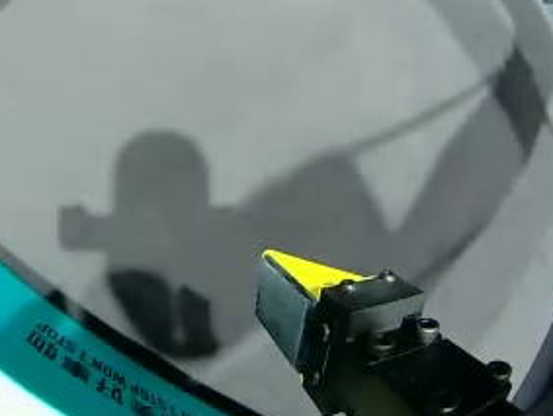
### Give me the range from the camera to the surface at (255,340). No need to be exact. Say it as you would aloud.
three hundred twenty-eight millimetres

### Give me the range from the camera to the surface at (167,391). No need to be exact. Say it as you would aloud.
two hundred seventy-eight millimetres

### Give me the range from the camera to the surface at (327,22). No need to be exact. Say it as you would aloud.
three hundred forty-seven millimetres

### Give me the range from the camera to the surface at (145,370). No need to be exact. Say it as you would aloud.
two hundred ninety millimetres

